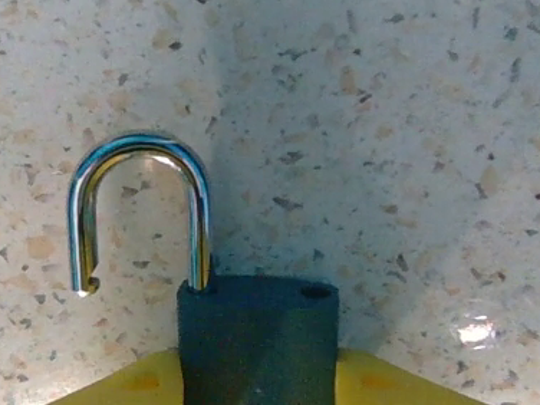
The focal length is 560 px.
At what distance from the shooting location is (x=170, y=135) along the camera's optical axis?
0.09 meters

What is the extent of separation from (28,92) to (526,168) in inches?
3.07

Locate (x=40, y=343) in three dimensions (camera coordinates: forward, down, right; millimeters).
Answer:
(95, 24, -39)

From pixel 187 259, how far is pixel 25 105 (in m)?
0.04

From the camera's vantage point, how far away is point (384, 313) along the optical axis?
9.5 centimetres

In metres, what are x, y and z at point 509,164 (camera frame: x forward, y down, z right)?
(0.088, -0.006, 0.037)

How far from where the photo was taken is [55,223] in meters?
0.09

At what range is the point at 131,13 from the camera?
0.08 metres

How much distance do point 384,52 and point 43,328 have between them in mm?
71

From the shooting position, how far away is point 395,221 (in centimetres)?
9.0

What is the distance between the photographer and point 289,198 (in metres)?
0.09

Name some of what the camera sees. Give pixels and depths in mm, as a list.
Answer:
- open padlock [259,343]: 84 mm
- counter [481,40]: 83 mm

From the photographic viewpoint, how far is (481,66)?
0.08 metres

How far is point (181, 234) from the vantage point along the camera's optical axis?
9.0 cm

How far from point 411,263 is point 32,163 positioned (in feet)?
0.20
